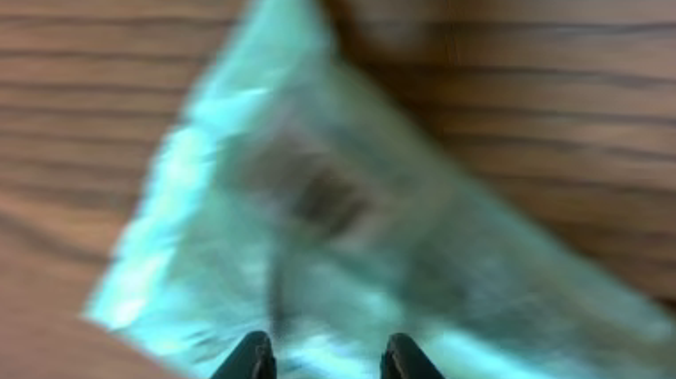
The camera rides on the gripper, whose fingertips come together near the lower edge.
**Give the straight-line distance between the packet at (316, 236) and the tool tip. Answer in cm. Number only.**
2.9

